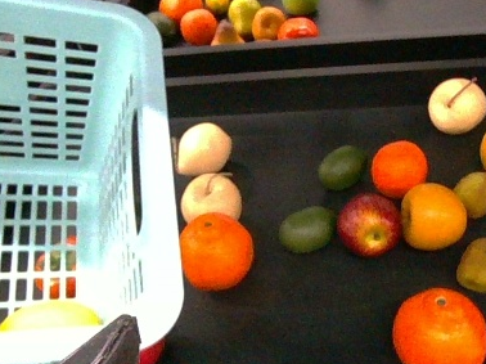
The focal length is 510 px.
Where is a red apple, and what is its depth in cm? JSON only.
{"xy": [369, 221], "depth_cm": 61.7}
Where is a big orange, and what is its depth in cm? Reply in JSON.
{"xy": [440, 329], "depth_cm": 49.4}
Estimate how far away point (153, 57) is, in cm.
39.1
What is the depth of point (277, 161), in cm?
80.5
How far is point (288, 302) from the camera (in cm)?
62.7
